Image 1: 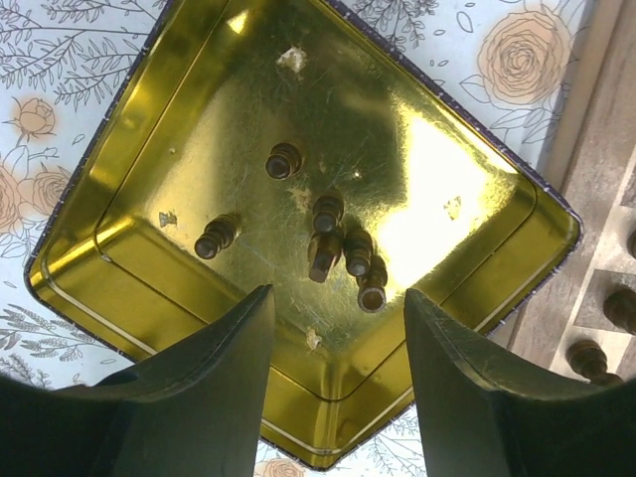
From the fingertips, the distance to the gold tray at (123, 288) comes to 13.4 cm.
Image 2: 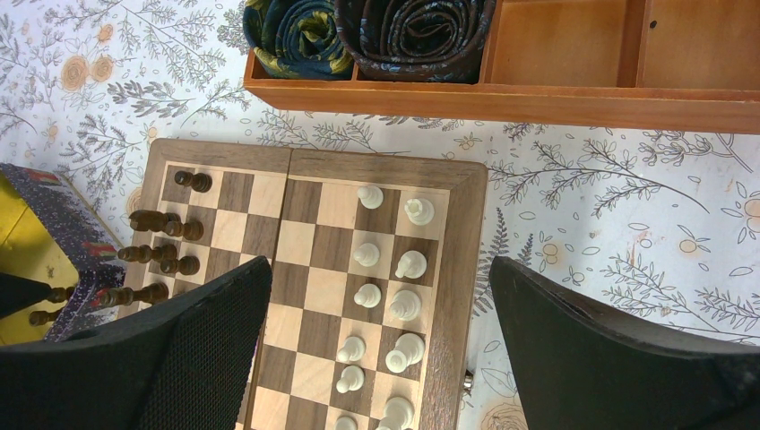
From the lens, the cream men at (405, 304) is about 25.0 cm away.
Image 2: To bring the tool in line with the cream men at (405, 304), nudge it right.
